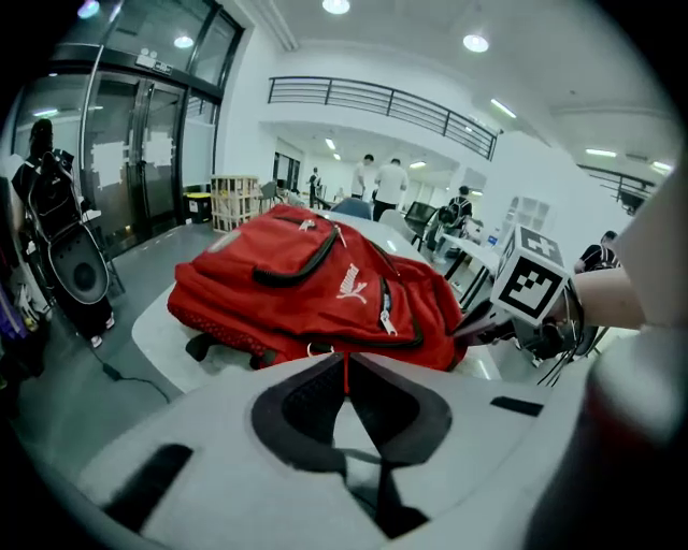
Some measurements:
Need the closer of pixel <268, 303> and pixel <206, 204> to the camera.
Pixel <268, 303>
Need depth of pixel <212, 205> from the camera. Round it.
200 centimeters
Is a backpack in the frame? Write 1 for yes and 0 for no.
1
